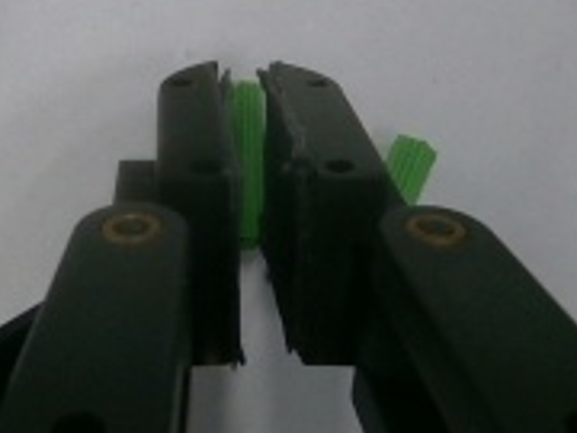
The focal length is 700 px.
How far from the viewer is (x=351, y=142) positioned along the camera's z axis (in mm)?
88

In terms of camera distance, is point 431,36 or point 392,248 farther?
point 431,36

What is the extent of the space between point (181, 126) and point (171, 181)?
11mm

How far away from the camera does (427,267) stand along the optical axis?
0.074m

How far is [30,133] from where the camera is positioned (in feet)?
0.338

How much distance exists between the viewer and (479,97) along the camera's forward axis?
0.391ft

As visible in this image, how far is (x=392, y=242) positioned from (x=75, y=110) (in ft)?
0.181

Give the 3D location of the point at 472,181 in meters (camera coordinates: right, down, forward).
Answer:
(0.029, -0.006, 0.117)

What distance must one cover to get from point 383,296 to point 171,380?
0.029 meters

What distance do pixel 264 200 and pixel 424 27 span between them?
0.044 m

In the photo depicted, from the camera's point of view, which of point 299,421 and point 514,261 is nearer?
point 514,261

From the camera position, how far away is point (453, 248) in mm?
78

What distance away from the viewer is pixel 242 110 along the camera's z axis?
0.343 ft

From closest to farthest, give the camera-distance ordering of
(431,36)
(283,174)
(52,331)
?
(52,331), (283,174), (431,36)

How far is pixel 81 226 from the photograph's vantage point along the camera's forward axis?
7.7 centimetres

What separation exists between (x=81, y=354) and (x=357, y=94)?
70mm

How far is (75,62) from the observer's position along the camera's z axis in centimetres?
10.6

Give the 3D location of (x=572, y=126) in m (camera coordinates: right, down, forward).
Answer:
(0.047, -0.015, 0.122)

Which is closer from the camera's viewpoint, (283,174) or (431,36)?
(283,174)

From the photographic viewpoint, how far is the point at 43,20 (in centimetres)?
10.5

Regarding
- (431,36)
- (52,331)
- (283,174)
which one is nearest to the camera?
(52,331)

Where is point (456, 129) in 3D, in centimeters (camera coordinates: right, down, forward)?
(2.7, -1.4, 11.8)
